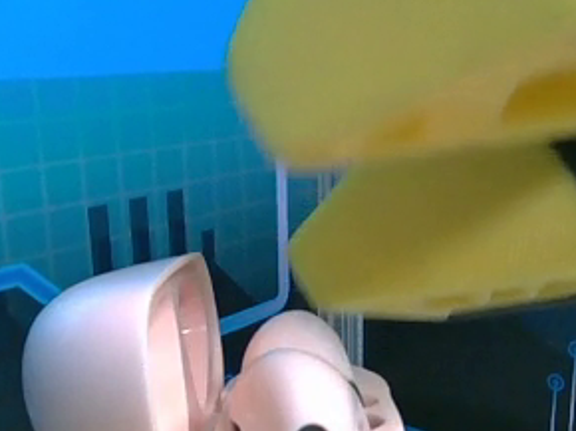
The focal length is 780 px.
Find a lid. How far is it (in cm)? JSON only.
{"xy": [122, 360], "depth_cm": 6.9}
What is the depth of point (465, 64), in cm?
5.9
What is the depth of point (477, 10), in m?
0.06
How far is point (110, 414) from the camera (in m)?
0.07
